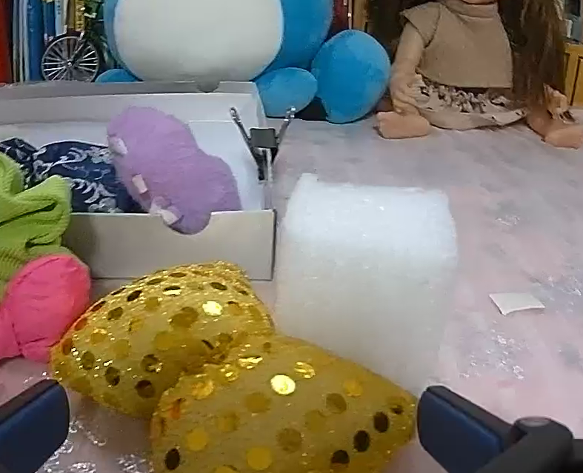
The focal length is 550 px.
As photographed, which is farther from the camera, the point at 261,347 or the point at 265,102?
the point at 265,102

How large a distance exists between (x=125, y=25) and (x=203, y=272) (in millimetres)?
317

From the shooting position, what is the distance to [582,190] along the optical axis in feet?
1.24

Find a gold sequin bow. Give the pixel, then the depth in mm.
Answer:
(224, 367), 147 mm

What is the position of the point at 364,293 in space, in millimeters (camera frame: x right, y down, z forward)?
(22, 17, 161)

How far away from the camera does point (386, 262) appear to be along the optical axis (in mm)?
158

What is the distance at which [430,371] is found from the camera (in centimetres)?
17.2

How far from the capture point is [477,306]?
24.2 centimetres

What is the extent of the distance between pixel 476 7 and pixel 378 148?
174mm

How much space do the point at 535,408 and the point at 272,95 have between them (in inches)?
12.86

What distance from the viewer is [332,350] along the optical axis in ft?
0.55

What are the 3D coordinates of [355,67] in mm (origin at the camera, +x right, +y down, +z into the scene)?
(53, -136, 431)

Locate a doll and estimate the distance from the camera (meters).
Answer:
(470, 43), 0.464 meters

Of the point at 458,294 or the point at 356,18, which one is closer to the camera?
the point at 458,294

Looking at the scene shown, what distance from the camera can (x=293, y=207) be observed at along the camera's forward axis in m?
0.17

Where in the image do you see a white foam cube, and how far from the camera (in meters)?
(367, 255), 0.158 meters

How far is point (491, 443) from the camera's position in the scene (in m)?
0.10

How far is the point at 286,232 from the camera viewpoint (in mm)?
164

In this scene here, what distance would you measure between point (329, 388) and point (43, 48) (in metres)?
0.54

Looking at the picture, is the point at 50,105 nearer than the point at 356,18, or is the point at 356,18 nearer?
the point at 50,105
